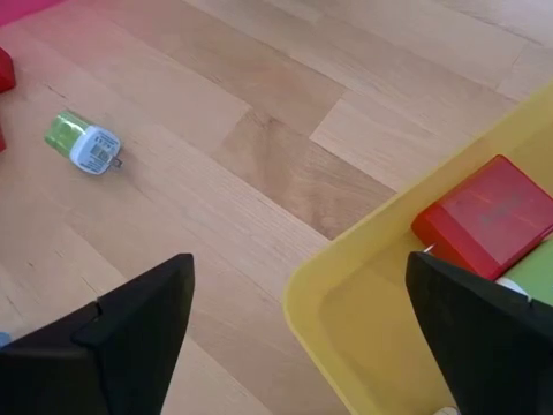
> Vertically, in the tool's frame, how far is it from the tool tip's line to the yellow tray at pixel 349,315? Answer in a sentence.
Move 2.8 inches down.
> how much further does the gripper need to advance to be level with the yellow tray at pixel 349,315
Answer in a sentence.
That'd be 2.9 inches.
> How much approach distance remains between the fingertips and the red block at pixel 495,214? Answer in a sentence.
That'd be 2.9 inches.
> what sideways move puts the gripper in line with the yellow tray at pixel 349,315? Tell me briefly.
Just about 1.3 inches right.
> Does reaching the red block at pixel 495,214 mean moving the hand left or right? Tell me briefly.
Right, no doubt.
